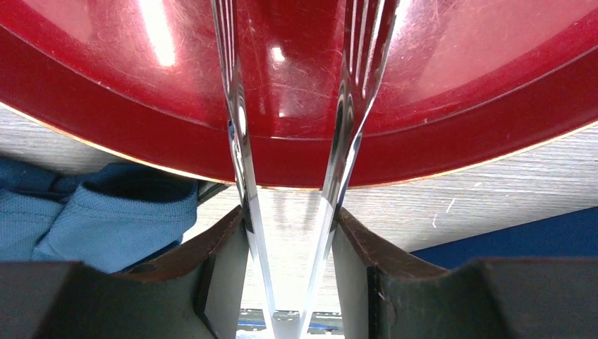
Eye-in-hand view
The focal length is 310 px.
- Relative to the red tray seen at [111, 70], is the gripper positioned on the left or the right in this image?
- right
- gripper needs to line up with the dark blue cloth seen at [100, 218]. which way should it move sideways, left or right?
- left
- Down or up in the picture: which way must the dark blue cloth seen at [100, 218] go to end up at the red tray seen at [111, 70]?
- up
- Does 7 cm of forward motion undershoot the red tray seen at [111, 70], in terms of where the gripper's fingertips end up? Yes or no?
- no
